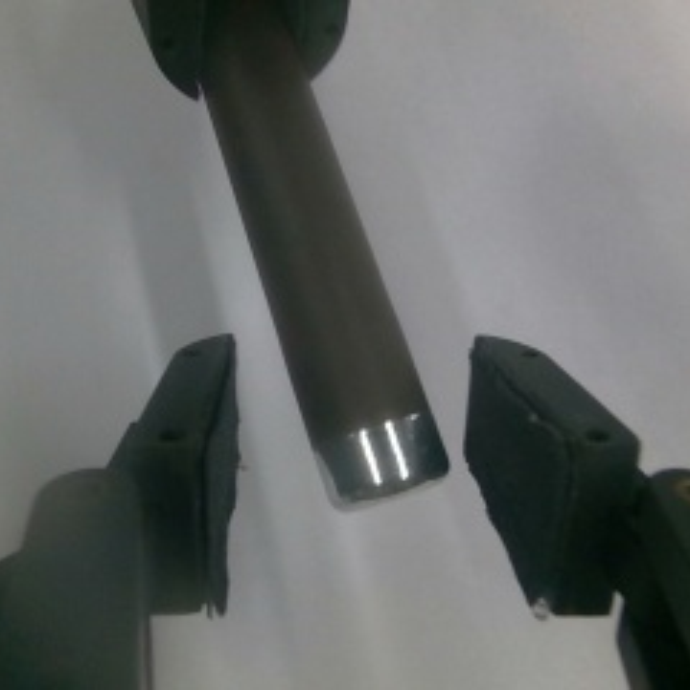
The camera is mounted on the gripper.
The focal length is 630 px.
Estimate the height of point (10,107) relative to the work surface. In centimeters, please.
about 0.0 centimetres

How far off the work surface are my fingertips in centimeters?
about 6.2 centimetres

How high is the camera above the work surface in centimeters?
about 16.9 centimetres

